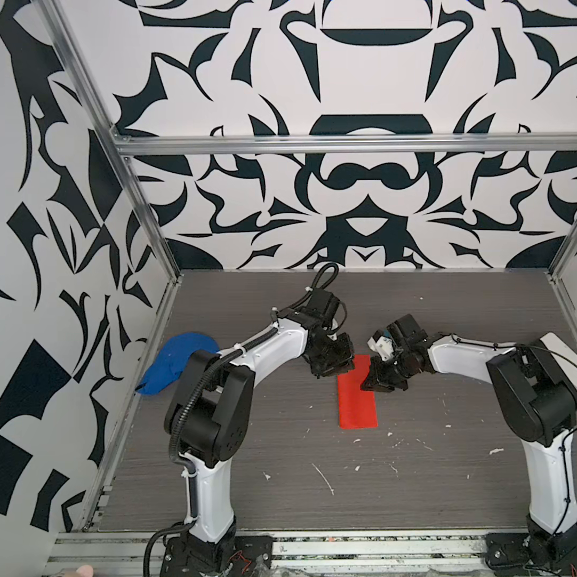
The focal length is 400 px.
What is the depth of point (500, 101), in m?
0.899
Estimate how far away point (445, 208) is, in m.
1.124
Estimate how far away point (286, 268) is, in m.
1.289
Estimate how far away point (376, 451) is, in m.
0.895
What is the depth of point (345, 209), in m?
1.122
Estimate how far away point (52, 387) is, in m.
0.796
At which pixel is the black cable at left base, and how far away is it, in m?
(143, 562), 0.702 m
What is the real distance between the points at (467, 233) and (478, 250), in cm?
8.4
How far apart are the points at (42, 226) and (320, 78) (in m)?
0.621
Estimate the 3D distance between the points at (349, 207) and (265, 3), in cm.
48.7
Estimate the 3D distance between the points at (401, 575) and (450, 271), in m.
0.843
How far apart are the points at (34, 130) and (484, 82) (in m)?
0.892
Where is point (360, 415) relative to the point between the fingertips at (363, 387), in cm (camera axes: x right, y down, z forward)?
-1.0, 5.8, -4.4
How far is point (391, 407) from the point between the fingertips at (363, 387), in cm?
8.1
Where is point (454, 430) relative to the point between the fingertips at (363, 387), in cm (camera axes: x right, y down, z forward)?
20.3, 8.6, -6.7
